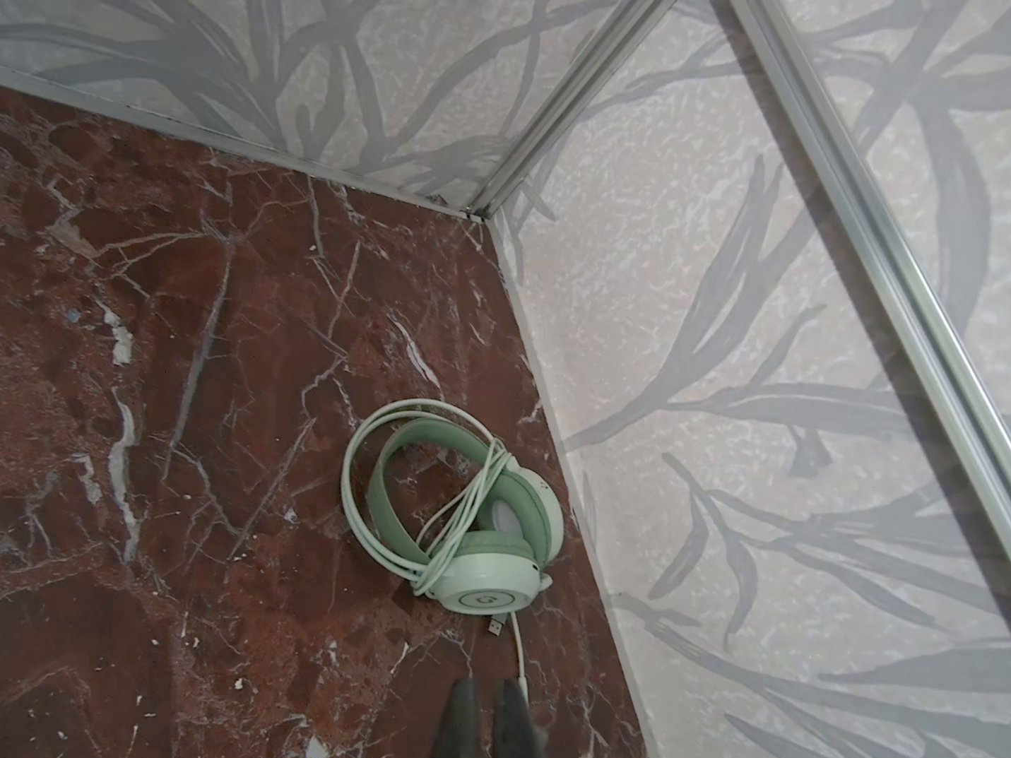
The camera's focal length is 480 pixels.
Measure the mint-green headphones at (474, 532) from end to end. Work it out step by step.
Actual size ~ 22.8 cm
Opposite edges: (357, 428), (539, 591)
Apparent size = sqrt((539 - 357)**2 + (591 - 428)**2) = 244 px
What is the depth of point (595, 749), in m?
0.522
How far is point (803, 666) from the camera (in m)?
0.478
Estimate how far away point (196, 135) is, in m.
0.492
